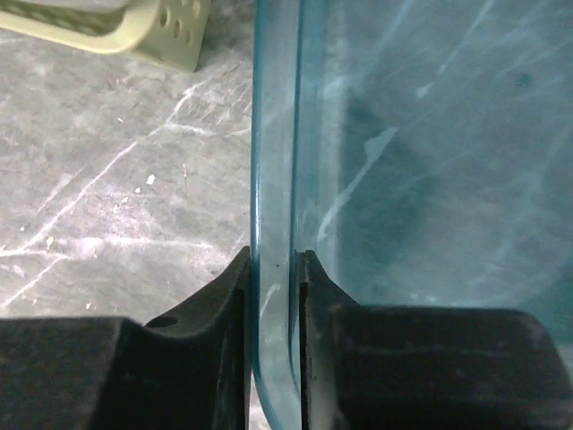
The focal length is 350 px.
How far into the scene is the translucent teal plastic tub at (403, 179), counting from the camera, in cm? 20.0 cm.
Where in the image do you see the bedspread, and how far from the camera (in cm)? No bedspread visible.
